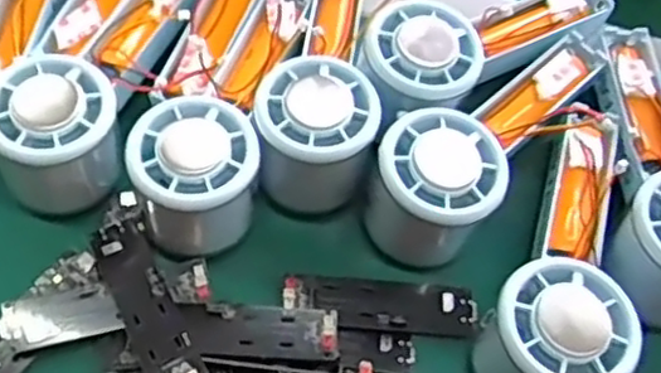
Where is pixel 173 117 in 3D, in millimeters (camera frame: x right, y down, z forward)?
(-71, -31, 362)

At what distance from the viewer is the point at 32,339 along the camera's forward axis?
0.367 metres

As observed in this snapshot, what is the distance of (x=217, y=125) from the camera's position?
360mm

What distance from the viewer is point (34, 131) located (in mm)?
352

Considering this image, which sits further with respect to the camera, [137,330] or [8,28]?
[8,28]

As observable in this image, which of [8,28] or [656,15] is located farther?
[656,15]

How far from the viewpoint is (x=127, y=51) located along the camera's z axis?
39.2 cm

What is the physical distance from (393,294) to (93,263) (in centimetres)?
14.2

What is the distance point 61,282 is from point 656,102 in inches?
11.97

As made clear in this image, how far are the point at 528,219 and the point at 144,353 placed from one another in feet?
0.649

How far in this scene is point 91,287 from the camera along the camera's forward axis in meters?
0.375

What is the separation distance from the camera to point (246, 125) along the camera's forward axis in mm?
361

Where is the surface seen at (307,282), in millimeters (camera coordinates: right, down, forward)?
(-11, 46, 389)

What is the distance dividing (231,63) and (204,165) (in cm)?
7.4

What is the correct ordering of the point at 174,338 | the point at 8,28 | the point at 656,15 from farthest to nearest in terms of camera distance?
the point at 656,15, the point at 8,28, the point at 174,338

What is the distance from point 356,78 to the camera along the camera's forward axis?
0.376 metres

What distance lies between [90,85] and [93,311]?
10.4cm

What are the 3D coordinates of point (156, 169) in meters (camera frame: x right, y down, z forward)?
(-0.075, -0.007, 0.347)

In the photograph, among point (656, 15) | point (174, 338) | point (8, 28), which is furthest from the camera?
point (656, 15)

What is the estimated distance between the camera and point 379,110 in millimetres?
370

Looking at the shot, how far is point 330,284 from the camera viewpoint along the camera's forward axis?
0.390 m
